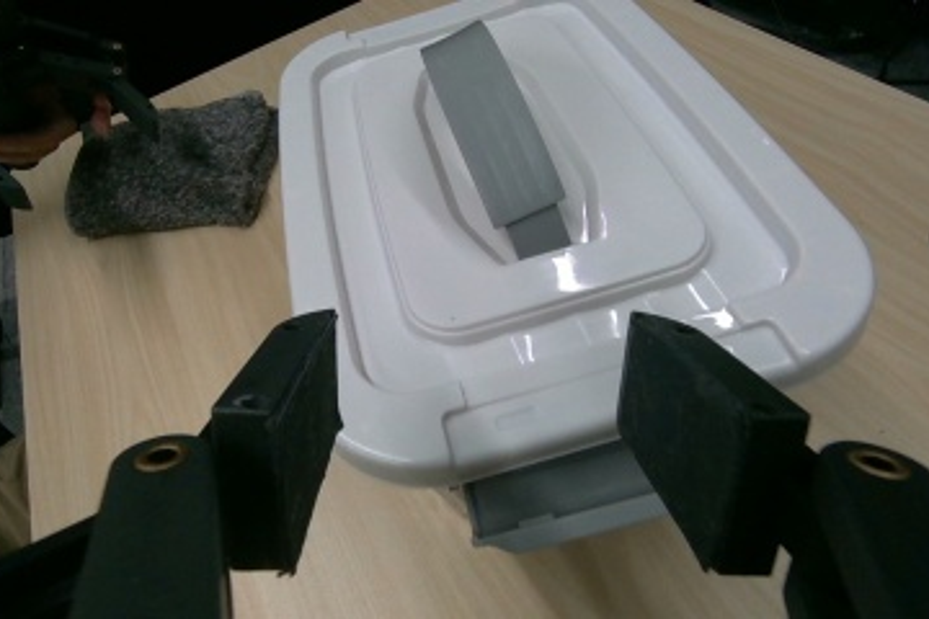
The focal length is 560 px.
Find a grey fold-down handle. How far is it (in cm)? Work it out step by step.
Location: (496, 122)
Edge pixels: (462, 159), (536, 127)
Apparent span = √((536 - 462)² + (159 - 127)²) = 81 px
Real span ≈ 2.5 cm
Distance = focal length × real span / apparent span = 560 × 2.5 / 81 = 17.3 cm
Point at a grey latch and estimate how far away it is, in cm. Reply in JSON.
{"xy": [548, 501], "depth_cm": 15.8}
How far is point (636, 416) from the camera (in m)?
0.097
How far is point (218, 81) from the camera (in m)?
0.556
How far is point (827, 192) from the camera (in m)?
0.338
